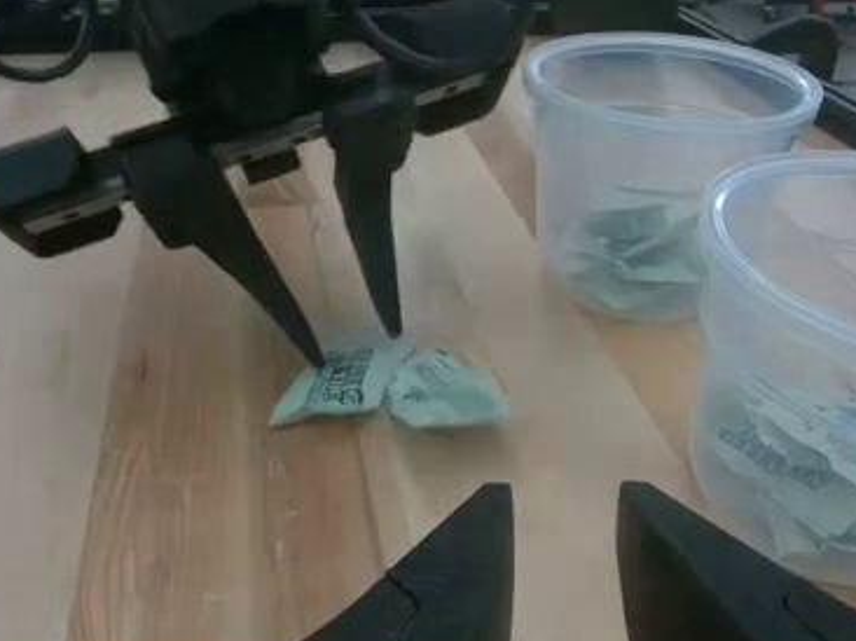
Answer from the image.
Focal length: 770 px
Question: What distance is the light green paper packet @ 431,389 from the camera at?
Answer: Roughly 0.265 meters

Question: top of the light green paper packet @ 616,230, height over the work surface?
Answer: Roughly 0.054 meters

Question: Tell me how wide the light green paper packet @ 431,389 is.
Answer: Roughly 0.037 meters

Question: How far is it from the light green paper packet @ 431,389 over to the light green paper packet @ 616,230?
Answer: Roughly 0.089 meters

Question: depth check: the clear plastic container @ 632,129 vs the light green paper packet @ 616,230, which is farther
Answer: The light green paper packet

